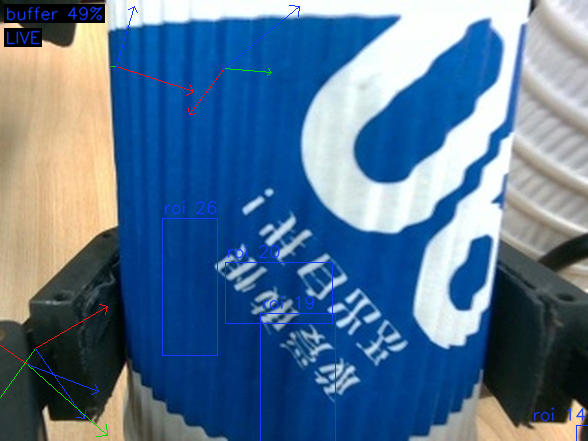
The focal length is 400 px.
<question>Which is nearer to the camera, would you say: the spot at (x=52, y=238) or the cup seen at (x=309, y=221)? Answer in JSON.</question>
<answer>{"answer": "cup seen at (x=309, y=221)"}</answer>
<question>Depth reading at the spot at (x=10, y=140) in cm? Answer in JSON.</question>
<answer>{"answer_cm": 26.5}</answer>
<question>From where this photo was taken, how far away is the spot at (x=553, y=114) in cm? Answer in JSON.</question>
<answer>{"answer_cm": 11.3}</answer>
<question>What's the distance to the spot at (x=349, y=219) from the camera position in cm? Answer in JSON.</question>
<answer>{"answer_cm": 5.0}</answer>
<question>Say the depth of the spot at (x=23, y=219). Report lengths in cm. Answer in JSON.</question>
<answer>{"answer_cm": 22.7}</answer>
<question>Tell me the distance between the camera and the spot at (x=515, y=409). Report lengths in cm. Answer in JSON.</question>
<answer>{"answer_cm": 7.7}</answer>
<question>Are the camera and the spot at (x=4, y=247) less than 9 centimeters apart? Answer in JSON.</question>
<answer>{"answer": false}</answer>
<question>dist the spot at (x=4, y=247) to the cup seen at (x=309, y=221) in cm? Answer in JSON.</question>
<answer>{"answer_cm": 23.5}</answer>
